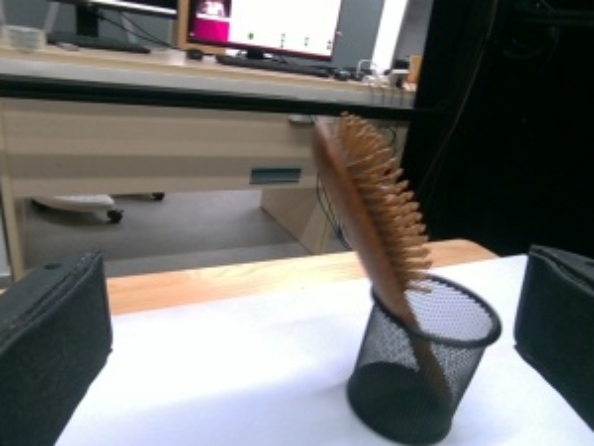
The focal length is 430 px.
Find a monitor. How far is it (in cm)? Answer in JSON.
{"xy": [280, 26], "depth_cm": 167.7}
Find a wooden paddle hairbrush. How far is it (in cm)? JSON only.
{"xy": [373, 201], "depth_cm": 23.6}
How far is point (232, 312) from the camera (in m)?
0.422
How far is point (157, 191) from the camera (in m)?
1.466
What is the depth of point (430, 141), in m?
1.454
